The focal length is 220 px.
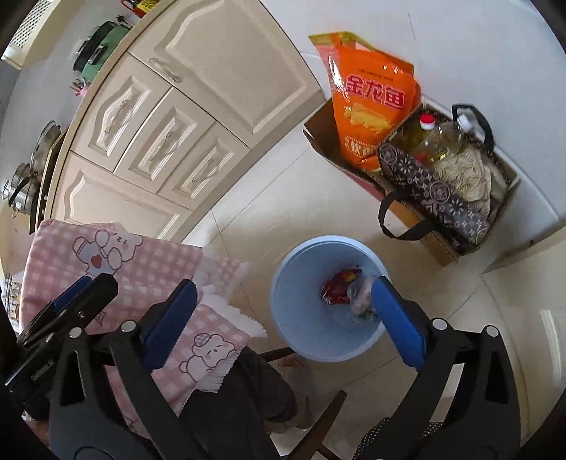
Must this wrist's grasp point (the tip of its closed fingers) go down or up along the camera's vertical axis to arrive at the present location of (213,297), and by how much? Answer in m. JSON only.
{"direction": "down", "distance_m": 0.091}

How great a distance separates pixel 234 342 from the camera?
0.250 m

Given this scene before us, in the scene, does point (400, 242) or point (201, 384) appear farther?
point (400, 242)

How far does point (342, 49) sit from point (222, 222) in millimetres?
840

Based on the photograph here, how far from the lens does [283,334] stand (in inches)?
15.31

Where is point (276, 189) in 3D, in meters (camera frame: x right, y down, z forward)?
(-0.032, -0.117, 0.879)

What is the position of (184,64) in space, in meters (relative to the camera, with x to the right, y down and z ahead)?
(-0.319, -0.492, 0.516)

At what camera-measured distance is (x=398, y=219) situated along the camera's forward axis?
596mm

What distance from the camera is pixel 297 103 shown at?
83.8 centimetres

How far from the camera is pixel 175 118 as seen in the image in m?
0.639

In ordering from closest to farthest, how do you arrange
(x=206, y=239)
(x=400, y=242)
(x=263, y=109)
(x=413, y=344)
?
(x=413, y=344) < (x=400, y=242) < (x=263, y=109) < (x=206, y=239)

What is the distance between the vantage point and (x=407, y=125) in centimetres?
38.1

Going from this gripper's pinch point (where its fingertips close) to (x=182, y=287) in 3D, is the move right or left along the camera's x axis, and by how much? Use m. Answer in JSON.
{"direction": "left", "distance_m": 0.052}

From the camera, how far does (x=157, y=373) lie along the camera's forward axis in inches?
6.51

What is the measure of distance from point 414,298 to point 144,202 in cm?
105.9

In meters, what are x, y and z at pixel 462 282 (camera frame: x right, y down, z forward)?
(0.492, 0.178, 0.437)

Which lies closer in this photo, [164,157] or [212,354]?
[212,354]

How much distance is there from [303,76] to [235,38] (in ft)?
1.072

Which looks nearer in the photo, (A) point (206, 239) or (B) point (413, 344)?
(B) point (413, 344)

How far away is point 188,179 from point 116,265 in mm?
651

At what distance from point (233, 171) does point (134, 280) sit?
0.731 meters

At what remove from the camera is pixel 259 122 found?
0.826 metres

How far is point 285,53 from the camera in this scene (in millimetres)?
640

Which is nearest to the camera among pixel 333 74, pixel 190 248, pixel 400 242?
pixel 190 248

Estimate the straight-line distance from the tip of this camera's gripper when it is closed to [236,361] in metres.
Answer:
0.201

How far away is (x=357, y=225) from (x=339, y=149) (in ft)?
0.875

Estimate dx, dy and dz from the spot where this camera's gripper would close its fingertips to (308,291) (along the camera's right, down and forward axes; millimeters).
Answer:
(60, 152, 410)
